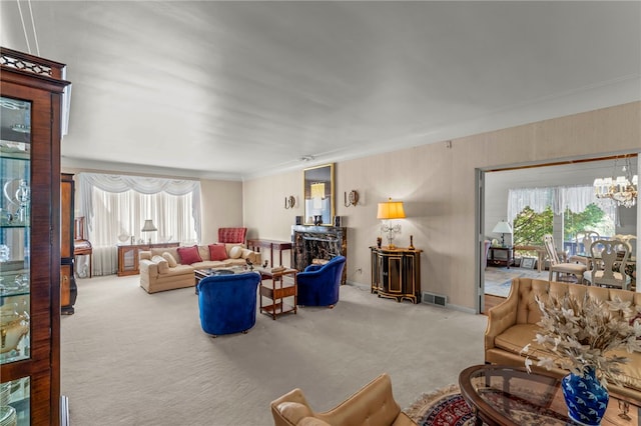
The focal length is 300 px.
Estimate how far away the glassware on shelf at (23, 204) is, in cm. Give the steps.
Edge pixels: (23, 179), (23, 222)
Physical size ≈ 21.0 cm
Apparent size = 222 − 179 = 43 px
Distance from the camera = focal length × physical size / apparent size = 300 × 21.0 / 43 = 146.5 cm
